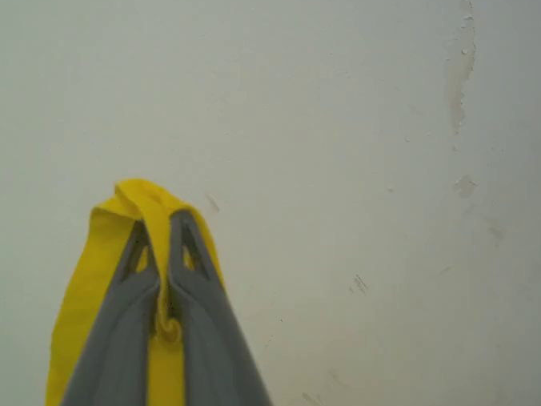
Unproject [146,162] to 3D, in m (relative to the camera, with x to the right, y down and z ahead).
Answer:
(-0.076, -0.025, 0.239)

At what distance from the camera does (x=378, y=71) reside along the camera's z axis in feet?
0.932

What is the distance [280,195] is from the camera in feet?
0.908

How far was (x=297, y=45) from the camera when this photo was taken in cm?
25.9

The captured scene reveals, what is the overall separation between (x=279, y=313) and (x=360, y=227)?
0.270 ft

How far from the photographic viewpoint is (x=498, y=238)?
34.0 centimetres

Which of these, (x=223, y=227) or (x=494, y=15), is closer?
(x=223, y=227)

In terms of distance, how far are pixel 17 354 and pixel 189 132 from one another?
0.582 ft

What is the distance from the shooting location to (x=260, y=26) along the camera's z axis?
24.5 centimetres

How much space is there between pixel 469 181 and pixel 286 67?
0.534 feet

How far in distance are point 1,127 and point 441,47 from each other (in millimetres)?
295

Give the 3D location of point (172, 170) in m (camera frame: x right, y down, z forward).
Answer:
(-0.062, -0.020, 0.246)

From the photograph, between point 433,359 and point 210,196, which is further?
point 433,359

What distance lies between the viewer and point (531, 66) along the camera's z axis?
0.326 m

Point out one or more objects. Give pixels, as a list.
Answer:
- garment (79, 311)

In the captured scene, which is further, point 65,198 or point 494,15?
point 494,15

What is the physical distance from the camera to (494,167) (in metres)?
0.331

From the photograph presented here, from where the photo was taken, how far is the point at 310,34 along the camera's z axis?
26.0cm
